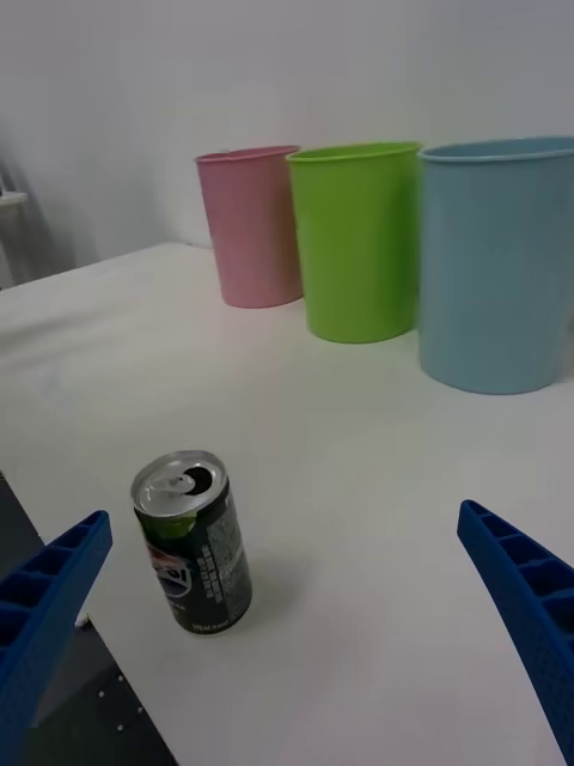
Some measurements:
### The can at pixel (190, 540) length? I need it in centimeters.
Looks like 11.2cm.

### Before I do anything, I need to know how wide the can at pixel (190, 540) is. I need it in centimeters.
About 5.2cm across.

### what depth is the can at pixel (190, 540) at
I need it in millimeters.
It's about 241mm away.

